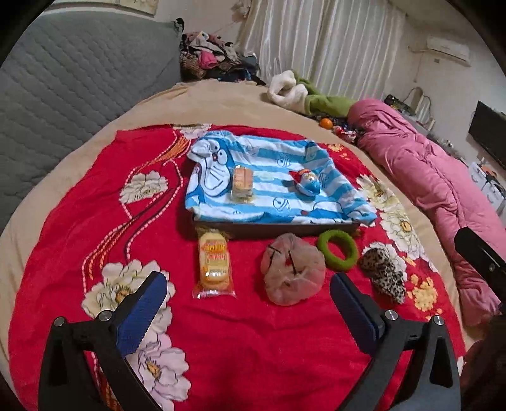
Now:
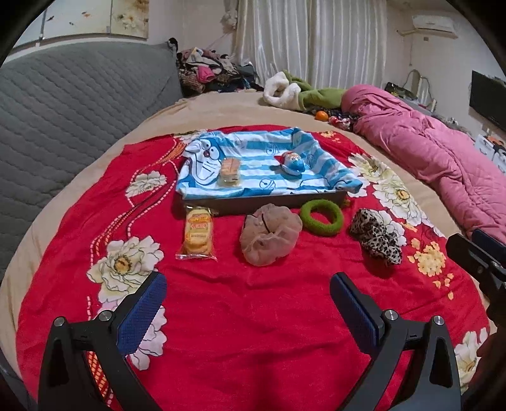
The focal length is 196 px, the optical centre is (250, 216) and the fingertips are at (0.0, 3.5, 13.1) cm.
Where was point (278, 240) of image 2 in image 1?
[305, 282]
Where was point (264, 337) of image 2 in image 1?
[291, 380]
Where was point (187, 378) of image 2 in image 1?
out of view
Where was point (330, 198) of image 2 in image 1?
[346, 230]
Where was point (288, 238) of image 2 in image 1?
[315, 281]
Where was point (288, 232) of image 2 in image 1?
[316, 275]
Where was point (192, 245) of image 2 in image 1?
[210, 282]
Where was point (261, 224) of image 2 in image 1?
[285, 261]
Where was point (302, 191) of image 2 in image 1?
[321, 220]
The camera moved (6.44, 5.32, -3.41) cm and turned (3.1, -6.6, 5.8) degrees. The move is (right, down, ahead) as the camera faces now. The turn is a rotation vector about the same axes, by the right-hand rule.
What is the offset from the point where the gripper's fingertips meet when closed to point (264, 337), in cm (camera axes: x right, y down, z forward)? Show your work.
Match in image 1: (291, 380)
Lens distortion: too large to triangulate
Depth ~ 17.1 cm
Right of the camera ~ 1.4 cm
Down from the camera ~ 12.2 cm
Offset = (right, down, depth) - fingertips = (1.4, 12.2, 17.1) - (0.0, 3.5, 13.1) = (1.4, 8.7, 4.0) cm
Would the fingertips close on that exact spot? no
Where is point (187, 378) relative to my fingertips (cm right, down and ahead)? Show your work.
Match in image 1: out of view, so can't triangulate
Depth ~ 13.6 cm
Right of the camera ~ -6.2 cm
Down from the camera ~ 15.9 cm
Offset = (right, down, depth) - fingertips = (-6.2, 15.9, 13.6) - (0.0, 3.5, 13.1) = (-6.2, 12.4, 0.5) cm
Would the fingertips close on that exact spot? no
